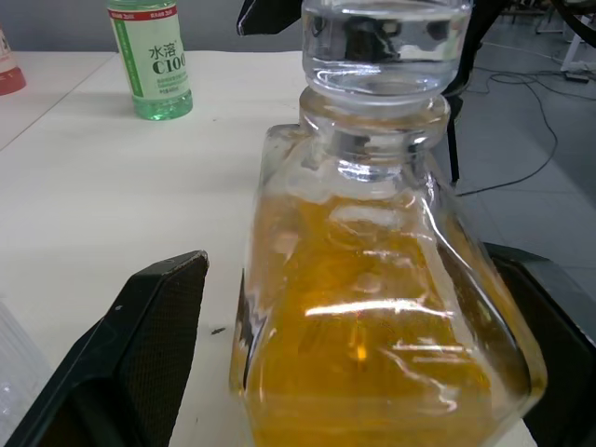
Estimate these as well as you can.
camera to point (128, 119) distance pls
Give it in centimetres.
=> Somewhere near 37.5 centimetres.
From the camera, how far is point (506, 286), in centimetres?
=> Depth: 7.4 centimetres.
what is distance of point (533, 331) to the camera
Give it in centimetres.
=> Approximately 6.8 centimetres.
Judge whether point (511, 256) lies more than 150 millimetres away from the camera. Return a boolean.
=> false
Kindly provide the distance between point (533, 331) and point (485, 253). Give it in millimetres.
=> ~18 millimetres
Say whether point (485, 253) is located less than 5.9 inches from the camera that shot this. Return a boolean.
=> true
